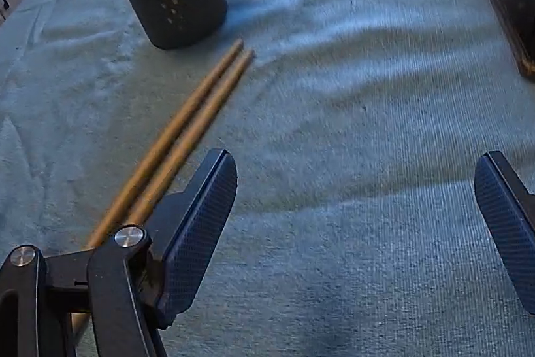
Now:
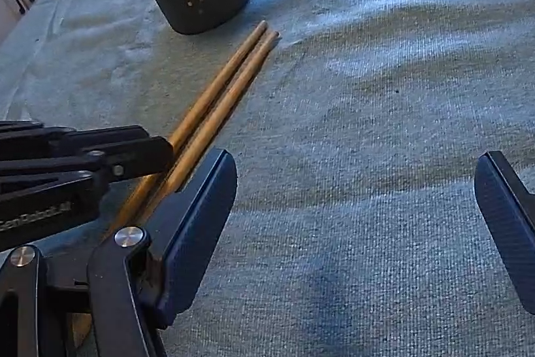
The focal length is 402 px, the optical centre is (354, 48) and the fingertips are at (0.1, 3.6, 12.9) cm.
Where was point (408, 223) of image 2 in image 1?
[375, 227]
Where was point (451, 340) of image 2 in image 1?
[415, 331]
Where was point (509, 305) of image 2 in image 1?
[467, 298]
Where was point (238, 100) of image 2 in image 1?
[216, 113]
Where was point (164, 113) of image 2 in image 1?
[146, 124]
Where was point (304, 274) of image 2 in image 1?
[281, 272]
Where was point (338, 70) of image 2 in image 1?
[310, 87]
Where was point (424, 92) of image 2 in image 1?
[389, 108]
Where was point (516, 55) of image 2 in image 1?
[475, 76]
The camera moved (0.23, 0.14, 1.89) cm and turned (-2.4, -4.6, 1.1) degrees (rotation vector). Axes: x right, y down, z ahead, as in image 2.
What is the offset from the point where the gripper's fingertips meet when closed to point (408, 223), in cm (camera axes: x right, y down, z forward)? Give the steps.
In image 1: (375, 227)
Lens distortion: large, but it has little effect on this depth
Without the rotation = (375, 227) rotated by (2.4, 4.6, -1.1) degrees = (410, 208)
Parallax in y = 208 - 223 = -15 px
Pixels from centre = 208 - 48 = 160 px
Depth = (focal length × move down - pixels from centre × move ahead) / parallax = (402 × 0.14 - 160 × 1.89) / (-15) = (56.28 - 302.4) / (-15) = -246.12 / (-15) = 16.4 cm
Right of the camera ≈ 2.4 cm
Down from the camera ≈ 7.7 cm
From the fingertips = (right, down, depth) - fingertips = (2.4, 7.7, 16.4) - (0.1, 3.6, 12.9) = (2.3, 4.1, 3.5) cm
Between the fingers? no
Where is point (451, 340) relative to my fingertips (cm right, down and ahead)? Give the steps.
In image 1: (415, 331)
Lens distortion: too large to triangulate
Depth by eye ≈ 11.4 cm
Right of the camera ≈ 3.5 cm
Down from the camera ≈ 10.6 cm
From the fingertips = (right, down, depth) - fingertips = (3.5, 10.6, 11.4) - (0.1, 3.6, 12.9) = (3.4, 7.0, -1.5) cm
Between the fingers? no
